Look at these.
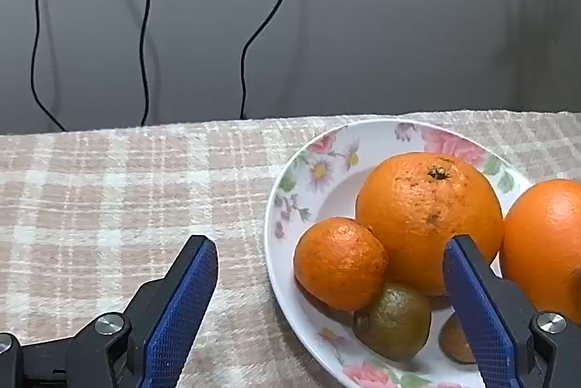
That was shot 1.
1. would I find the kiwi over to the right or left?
right
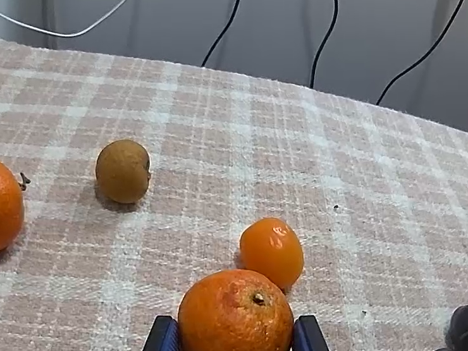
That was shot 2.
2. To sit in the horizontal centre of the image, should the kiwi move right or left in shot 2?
right
